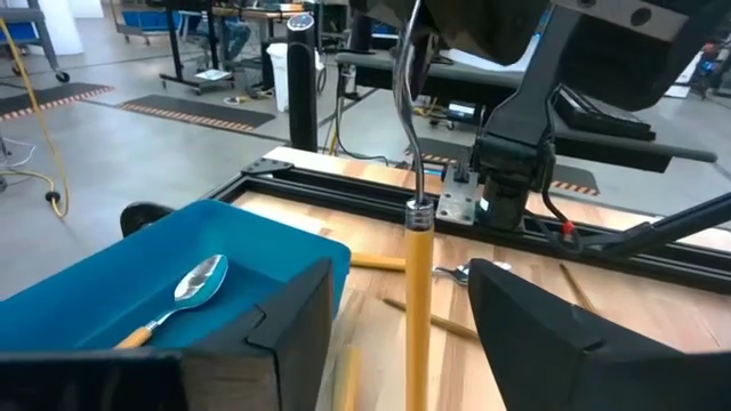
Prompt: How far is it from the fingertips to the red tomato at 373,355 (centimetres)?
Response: I can't see the red tomato here.

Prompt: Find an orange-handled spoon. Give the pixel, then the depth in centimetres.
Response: 195,284, 34.6 cm

